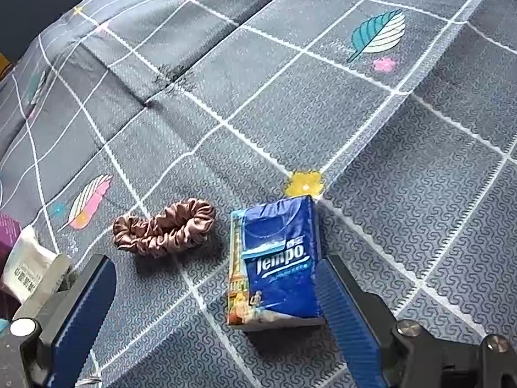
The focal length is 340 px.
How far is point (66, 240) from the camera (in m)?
0.315
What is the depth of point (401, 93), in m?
0.223
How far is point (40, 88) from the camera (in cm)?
50.8
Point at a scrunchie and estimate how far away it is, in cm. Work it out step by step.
Pixel: (165, 225)
Edges: (161, 213), (171, 253)
Span in the image = sqrt((171 - 161)^2 + (253 - 213)^2) = 41 px
Physical span: about 3.1 cm
Depth = focal length * physical span / span in the image = 340 * 3.1 / 41 = 25.7 cm
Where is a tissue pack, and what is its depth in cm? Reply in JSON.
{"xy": [272, 267], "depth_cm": 17.5}
